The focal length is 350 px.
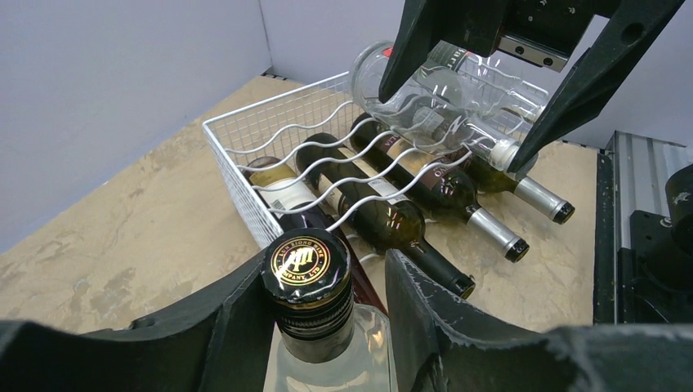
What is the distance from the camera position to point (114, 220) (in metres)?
0.507

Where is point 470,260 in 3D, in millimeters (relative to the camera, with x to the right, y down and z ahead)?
(149, 78, 438)

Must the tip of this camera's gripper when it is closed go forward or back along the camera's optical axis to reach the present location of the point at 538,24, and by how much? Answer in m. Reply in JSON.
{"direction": "forward", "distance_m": 0.077}

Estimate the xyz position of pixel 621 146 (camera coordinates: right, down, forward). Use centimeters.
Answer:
(45.1, -8.5, 58.1)

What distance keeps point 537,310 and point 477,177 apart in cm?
18.7

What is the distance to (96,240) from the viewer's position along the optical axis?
0.481 meters

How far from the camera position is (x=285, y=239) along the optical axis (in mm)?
115

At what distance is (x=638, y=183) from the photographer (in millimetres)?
520

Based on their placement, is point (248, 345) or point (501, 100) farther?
point (501, 100)

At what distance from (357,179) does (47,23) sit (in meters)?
0.456

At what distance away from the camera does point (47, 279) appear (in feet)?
1.441

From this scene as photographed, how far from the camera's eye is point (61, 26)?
469mm

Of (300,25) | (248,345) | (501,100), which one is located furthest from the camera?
(300,25)

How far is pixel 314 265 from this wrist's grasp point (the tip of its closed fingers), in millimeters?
40

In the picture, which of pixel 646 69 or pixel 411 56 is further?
pixel 646 69

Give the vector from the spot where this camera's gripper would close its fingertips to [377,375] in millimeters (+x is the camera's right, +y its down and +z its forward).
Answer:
(19, 55, 9)

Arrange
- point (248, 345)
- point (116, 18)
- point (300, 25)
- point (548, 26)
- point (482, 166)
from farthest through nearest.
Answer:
point (300, 25), point (116, 18), point (482, 166), point (548, 26), point (248, 345)

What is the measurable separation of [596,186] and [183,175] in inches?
25.33

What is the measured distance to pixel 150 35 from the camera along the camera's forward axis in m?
0.578

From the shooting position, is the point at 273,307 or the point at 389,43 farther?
the point at 389,43

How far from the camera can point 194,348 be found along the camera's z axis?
0.064 meters

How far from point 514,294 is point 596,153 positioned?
1.119 ft

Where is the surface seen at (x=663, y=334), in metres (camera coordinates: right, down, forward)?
(0.030, 0.013, 0.033)

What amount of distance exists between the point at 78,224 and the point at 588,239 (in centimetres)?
70.5

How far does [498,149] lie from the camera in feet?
1.112

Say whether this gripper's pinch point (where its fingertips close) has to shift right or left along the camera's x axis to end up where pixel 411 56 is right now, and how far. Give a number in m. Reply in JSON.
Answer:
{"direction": "right", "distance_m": 0.047}

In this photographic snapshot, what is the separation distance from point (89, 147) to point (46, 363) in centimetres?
63.2
